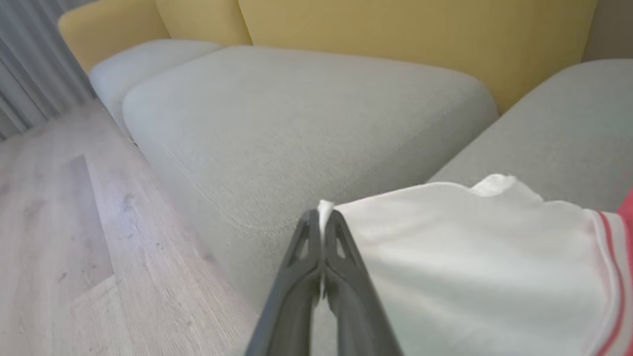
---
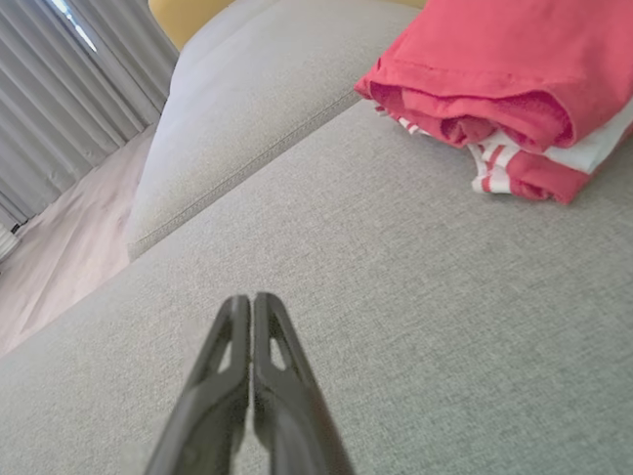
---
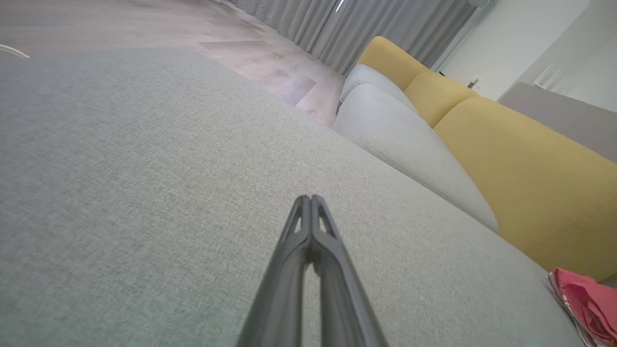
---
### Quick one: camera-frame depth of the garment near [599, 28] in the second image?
219 mm.

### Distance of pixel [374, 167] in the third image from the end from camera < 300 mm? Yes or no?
No.

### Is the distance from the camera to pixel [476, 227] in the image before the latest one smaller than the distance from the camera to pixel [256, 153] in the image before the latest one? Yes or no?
Yes.

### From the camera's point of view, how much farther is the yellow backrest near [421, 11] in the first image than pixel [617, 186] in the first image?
408 mm.

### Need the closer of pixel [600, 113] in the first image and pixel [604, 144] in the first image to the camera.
Pixel [604, 144] in the first image.

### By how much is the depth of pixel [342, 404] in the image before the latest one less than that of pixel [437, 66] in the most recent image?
2771 mm.

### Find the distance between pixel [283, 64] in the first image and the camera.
825 mm.

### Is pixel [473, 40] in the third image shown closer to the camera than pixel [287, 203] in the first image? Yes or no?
No.

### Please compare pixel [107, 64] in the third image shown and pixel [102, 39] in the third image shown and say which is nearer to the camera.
Pixel [107, 64] in the third image shown.

